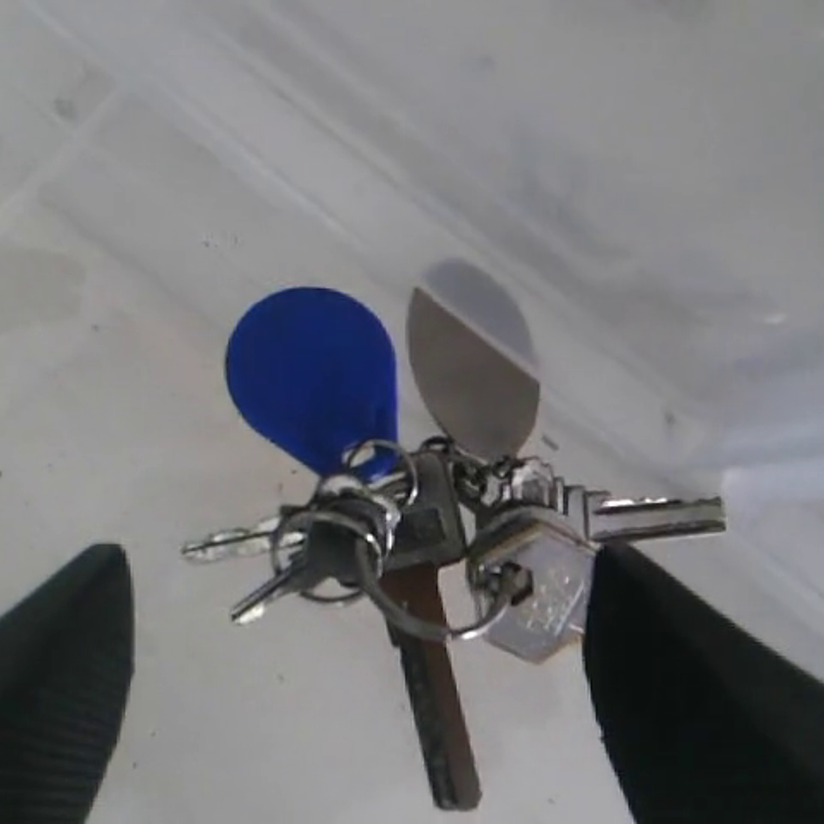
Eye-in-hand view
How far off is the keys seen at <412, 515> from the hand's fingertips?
about 37 mm
